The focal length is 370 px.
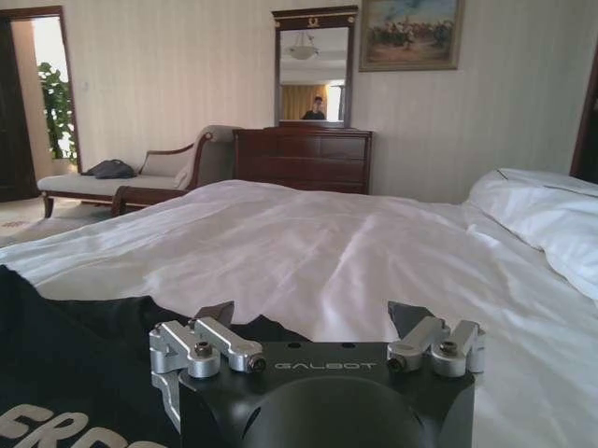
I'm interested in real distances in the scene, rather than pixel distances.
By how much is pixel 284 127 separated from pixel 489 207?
7.716ft

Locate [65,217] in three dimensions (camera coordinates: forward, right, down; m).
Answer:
(3.486, -2.203, -0.090)

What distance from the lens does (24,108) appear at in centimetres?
425.4

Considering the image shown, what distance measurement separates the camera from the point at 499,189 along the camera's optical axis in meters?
1.07

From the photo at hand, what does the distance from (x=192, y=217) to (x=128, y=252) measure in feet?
0.93

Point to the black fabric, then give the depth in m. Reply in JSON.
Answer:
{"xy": [76, 373], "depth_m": 0.356}

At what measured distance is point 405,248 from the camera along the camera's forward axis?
28.24 inches

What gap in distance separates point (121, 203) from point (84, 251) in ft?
3.70

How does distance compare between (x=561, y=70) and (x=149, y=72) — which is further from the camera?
(x=149, y=72)

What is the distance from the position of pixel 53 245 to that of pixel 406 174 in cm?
296.0

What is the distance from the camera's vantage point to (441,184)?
3.19 metres

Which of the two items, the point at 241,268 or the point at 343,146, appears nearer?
the point at 241,268

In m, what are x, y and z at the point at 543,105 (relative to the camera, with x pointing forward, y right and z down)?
(2.862, 1.960, -0.961)

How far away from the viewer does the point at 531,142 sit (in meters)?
2.94

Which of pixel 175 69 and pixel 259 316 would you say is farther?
pixel 175 69

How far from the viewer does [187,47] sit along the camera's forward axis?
3494 millimetres

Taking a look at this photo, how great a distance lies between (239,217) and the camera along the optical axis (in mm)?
967

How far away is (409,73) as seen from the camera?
305.2 centimetres
